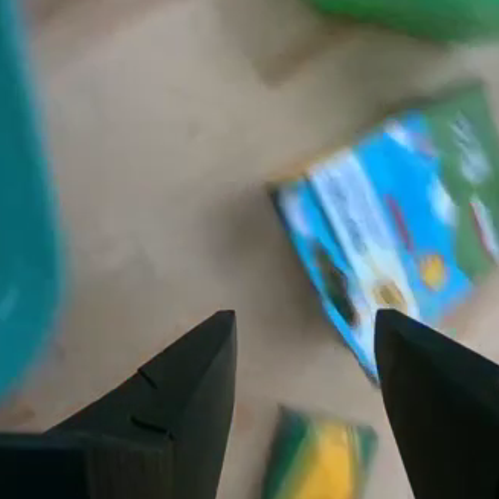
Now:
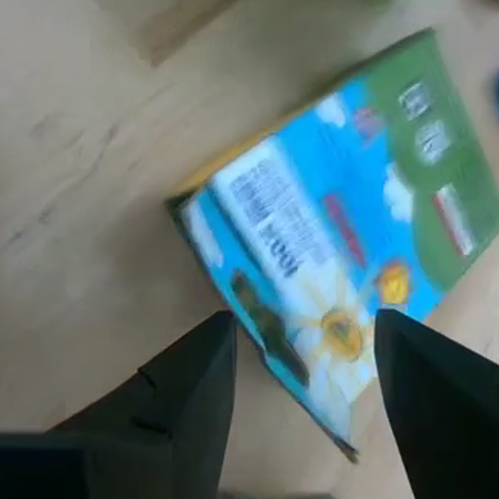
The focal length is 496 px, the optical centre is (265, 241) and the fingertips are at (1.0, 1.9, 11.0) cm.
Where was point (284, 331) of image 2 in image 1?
[347, 288]
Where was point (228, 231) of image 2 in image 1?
[316, 212]
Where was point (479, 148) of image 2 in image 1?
out of view
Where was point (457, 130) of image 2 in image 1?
[494, 159]
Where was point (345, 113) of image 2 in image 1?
[409, 137]
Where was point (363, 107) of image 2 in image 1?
[423, 134]
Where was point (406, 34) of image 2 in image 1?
[461, 84]
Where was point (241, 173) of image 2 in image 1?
[330, 171]
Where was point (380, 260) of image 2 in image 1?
[423, 250]
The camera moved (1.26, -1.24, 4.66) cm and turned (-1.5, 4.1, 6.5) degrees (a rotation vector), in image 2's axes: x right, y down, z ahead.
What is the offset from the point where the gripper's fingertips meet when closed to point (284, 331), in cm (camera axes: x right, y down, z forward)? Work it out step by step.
In image 1: (347, 288)
Lens distortion: small
Without the rotation = (347, 288) rotated by (1.5, -4.1, -6.5) degrees = (315, 267)
Disparity in y = 267 - 331 = -64 px
Pixels from centre = 267 - 241 = 26 px
Depth = (focal length * move down - pixels from centre * move ahead) / disparity = (496 * (-1.24) - 26 * 4.66) / (-64) = (-615.04 - 121.16) / (-64) = -736.2 / (-64) = 11.5 cm
Right of the camera = (x - centre x) * depth / focal length = (284 - 265) * 11.5 / 496 = 0.4 cm
Down from the camera = (y - centre y) * depth / focal length = (331 - 241) * 11.5 / 496 = 2.1 cm
From the fingertips = (right, down, depth) - fingertips = (0.4, 2.1, 11.5) - (1.0, 1.9, 11.0) = (-0.6, 0.2, 0.5) cm
Would the fingertips close on that exact spot? yes
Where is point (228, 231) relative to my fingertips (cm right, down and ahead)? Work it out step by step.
In image 1: (316, 212)
Lens distortion: small
Without the rotation = (316, 212) rotated by (1.5, -4.1, -6.5) degrees = (276, 196)
Disparity in x = 276 - 228 = 48 px
Pixels from centre = 276 - 265 = 11 px
Depth = (focal length * move right - pixels from centre * move ahead) / disparity = (496 * 1.26 - 11 * 4.66) / 48 = (624.96 - 51.26) / 48 = 573.7 / 48 = 12.0 cm
Right of the camera = (x - centre x) * depth / focal length = (228 - 265) * 12.0 / 496 = -0.9 cm
Down from the camera = (y - centre y) * depth / focal length = (231 - 241) * 12.0 / 496 = -0.2 cm
From the fingertips = (right, down, depth) - fingertips = (-0.9, -0.2, 12.0) - (1.0, 1.9, 11.0) = (-1.9, -2.1, 1.0) cm
Would the fingertips close on that exact spot? no
